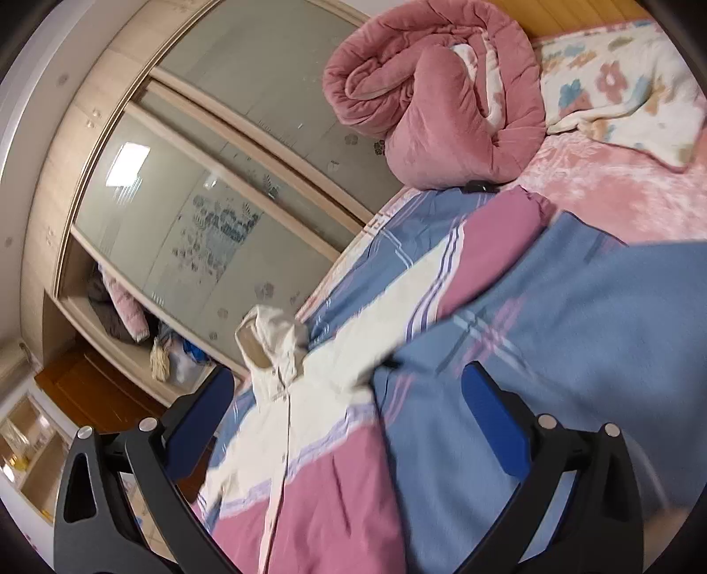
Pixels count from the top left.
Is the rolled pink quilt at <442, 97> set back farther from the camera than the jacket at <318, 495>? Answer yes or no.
yes

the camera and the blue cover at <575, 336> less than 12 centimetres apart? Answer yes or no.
no

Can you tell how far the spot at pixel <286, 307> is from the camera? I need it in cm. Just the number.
124.8

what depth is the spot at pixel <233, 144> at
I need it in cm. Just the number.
100.1

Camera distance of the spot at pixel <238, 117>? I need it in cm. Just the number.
94.0

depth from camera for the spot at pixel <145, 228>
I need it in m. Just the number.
1.024

